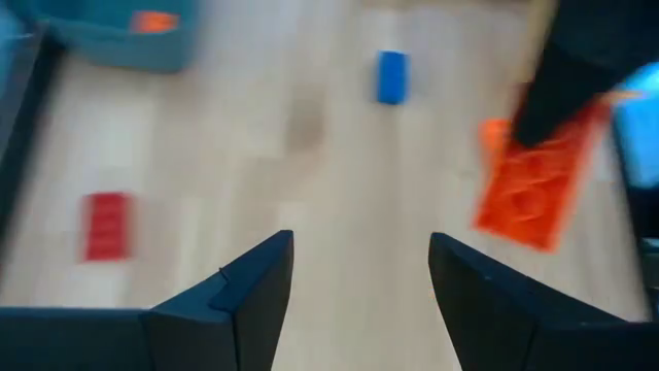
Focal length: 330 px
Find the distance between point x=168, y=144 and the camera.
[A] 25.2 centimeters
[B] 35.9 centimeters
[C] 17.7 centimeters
B
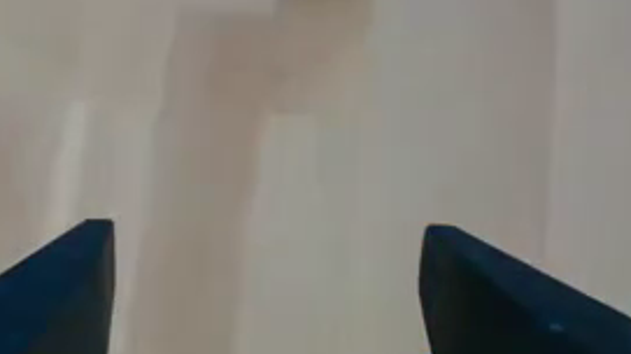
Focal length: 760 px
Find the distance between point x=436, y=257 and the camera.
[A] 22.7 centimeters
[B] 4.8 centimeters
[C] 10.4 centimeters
C
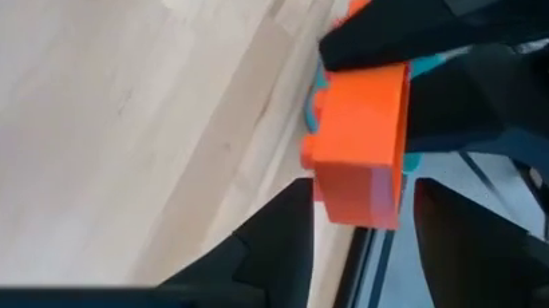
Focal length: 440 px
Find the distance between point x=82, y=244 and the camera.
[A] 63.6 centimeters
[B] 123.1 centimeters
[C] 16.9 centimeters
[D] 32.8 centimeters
D
